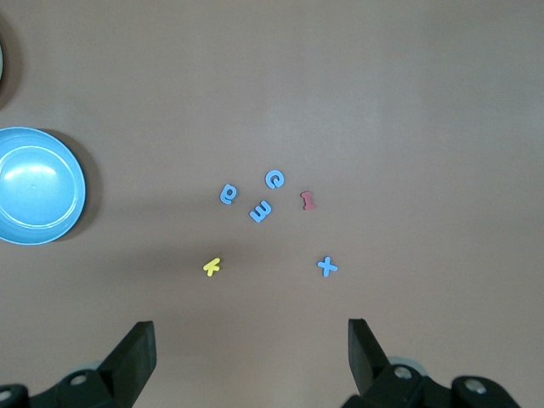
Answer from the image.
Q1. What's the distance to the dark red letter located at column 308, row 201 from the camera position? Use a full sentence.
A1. The distance from the camera to the dark red letter located at column 308, row 201 is 582 mm.

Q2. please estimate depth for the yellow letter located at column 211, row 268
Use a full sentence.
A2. In camera coordinates, the yellow letter located at column 211, row 268 has a depth of 587 mm.

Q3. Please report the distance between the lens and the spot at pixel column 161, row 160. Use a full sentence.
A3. In camera coordinates, the spot at pixel column 161, row 160 has a depth of 570 mm.

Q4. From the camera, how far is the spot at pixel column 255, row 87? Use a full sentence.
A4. The camera sees the spot at pixel column 255, row 87 at a depth of 558 mm.

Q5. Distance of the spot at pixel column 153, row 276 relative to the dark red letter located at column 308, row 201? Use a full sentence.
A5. A string stretched from the dark red letter located at column 308, row 201 to the spot at pixel column 153, row 276 would measure 312 mm.

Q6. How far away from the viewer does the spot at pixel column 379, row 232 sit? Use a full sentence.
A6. The distance between the lens and the spot at pixel column 379, row 232 is 600 mm.

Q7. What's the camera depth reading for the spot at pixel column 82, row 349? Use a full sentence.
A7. By my estimate, the spot at pixel column 82, row 349 is 612 mm from the camera.

